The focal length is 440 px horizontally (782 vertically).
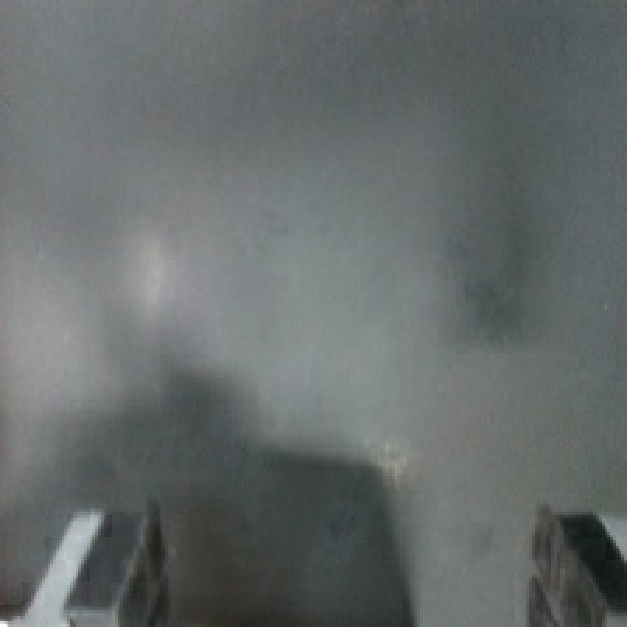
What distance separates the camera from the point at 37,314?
0.09 meters

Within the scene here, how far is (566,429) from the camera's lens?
108 millimetres

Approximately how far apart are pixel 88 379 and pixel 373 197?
0.204ft

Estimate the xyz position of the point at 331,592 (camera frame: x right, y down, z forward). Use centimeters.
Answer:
(0.3, 4.1, 11.3)

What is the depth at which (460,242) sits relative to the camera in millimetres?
93

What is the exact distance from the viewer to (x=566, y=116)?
0.290 ft

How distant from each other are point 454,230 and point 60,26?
7.6 centimetres

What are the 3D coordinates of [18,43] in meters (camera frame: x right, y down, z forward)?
(-0.051, -0.025, 0.075)

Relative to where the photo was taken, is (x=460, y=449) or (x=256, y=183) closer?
(x=256, y=183)

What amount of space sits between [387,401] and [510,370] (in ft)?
0.09

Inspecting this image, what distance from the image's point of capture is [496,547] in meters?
0.12

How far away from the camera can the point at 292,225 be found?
8.8cm

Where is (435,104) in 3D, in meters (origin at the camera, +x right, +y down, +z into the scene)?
(0.023, -0.022, 0.085)

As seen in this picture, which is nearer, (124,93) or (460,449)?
(124,93)

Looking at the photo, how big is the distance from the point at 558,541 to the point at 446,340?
1.22 inches

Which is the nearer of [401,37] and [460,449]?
[401,37]

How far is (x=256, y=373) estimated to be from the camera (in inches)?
3.74

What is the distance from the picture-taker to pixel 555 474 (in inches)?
4.36

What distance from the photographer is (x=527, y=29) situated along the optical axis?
0.08m

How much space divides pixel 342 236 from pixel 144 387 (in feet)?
0.15
